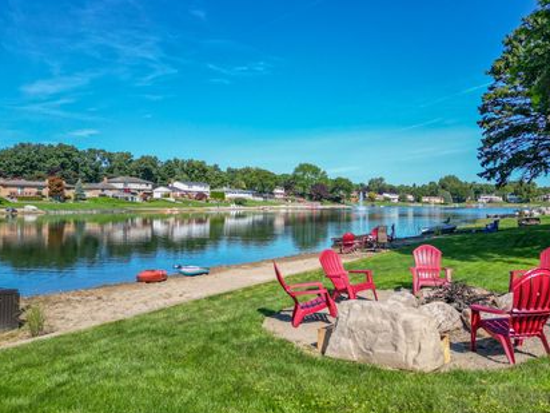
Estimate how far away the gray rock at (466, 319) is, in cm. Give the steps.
Opposite edges: (465, 307), (466, 330)
Actual size ≈ 34.8 cm
Size in pixels = sqrt((466 - 465)^2 + (330 - 307)^2) = 23 px
Focal length ≈ 420 px
Distance = focal length * actual size / size in pixels = 420 * 34.8 / 23 = 635.5 cm
